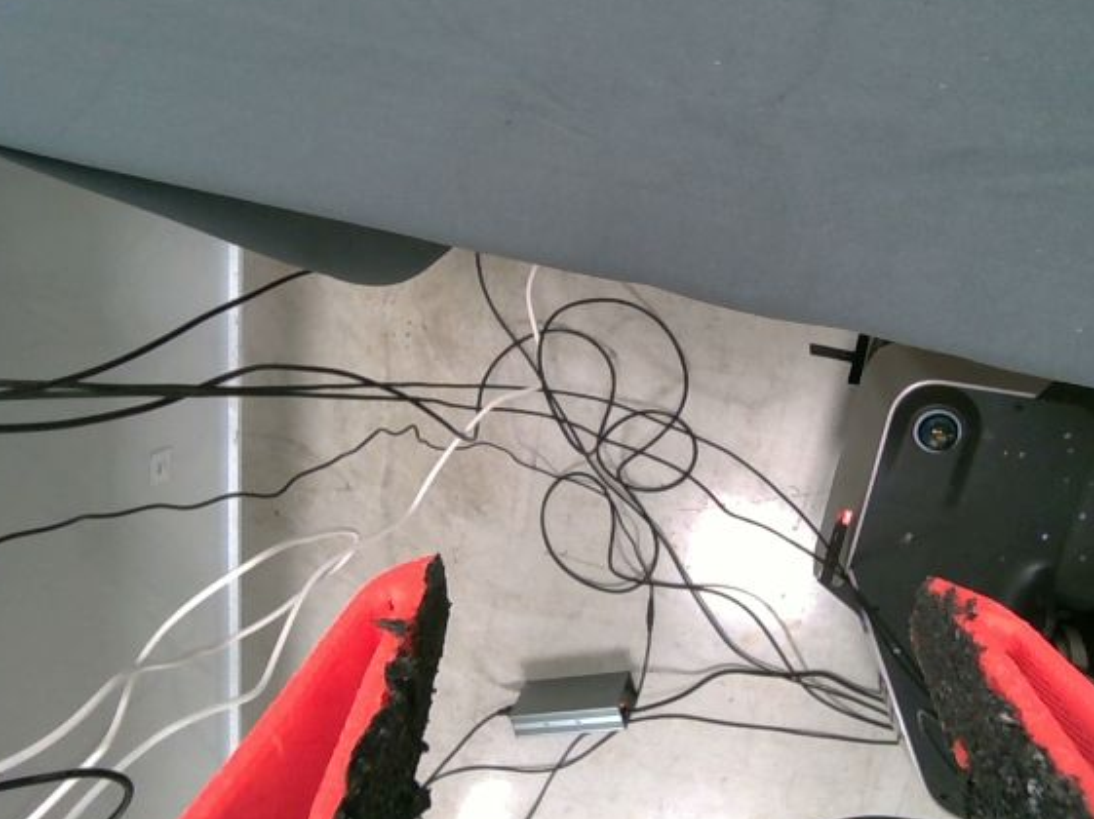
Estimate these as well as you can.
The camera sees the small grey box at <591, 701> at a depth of 4.5 ft.
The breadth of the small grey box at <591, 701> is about 0.3 ft.
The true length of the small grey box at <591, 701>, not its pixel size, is 0.8 ft.
